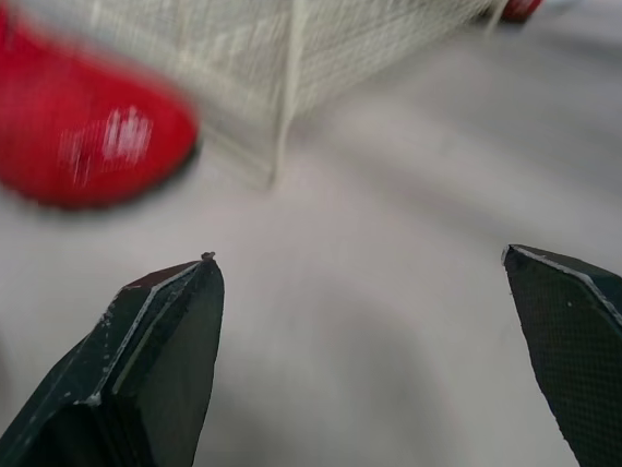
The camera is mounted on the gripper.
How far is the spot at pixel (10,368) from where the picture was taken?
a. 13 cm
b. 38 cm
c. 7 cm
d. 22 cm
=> a. 13 cm
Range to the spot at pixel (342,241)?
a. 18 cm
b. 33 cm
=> a. 18 cm
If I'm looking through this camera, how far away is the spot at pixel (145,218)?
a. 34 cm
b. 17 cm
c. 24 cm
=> b. 17 cm
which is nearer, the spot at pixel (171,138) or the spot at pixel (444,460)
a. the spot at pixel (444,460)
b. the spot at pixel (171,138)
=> a. the spot at pixel (444,460)
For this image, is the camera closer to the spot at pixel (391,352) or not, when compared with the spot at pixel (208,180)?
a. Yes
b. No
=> a. Yes
